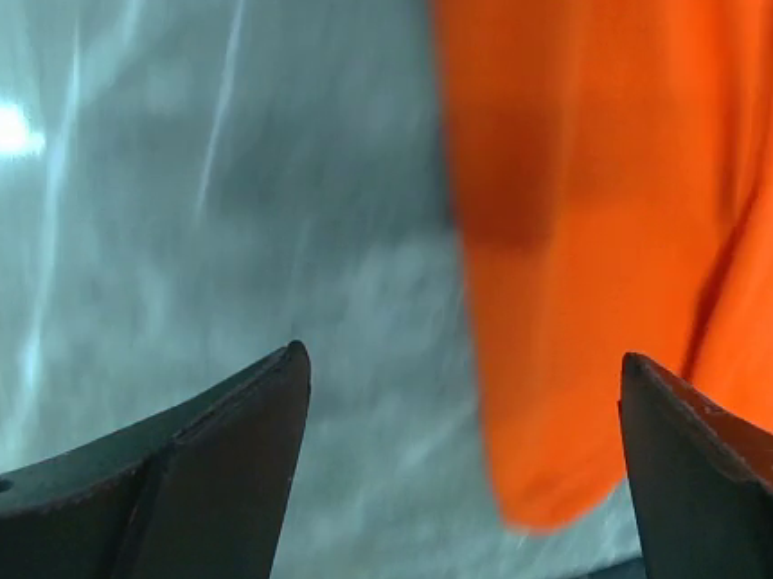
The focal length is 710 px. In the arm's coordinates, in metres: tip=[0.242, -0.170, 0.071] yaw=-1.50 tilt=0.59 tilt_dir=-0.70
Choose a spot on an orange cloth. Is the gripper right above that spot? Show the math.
Orange cloth: pixel (705, 44)
Where the gripper would land: (382, 257)
Offset right in the picture ≈ 0.098 m
Offset up in the picture ≈ 0.053 m
Picture right, in the arm's axes = (cos(yaw), sin(yaw)) = (cos(-1.50), sin(-1.50)) = (0.071, -0.997)
Picture up, in the arm's axes = (-sin(yaw), cos(yaw)) = (0.997, 0.071)
Move = offset right · picture right + offset up · picture up = 0.098 · (0.071, -0.997) + 0.053 · (0.997, 0.071) = (0.060, -0.094) m
Target = tip + move = (0.242, -0.170) + (0.060, -0.094) = (0.302, -0.264) m
Length of the move = √(0.060² + (-0.094)²) = 0.112 m
Lined up (within 0.02 m)? 0.112 ≥ 0.02, so no
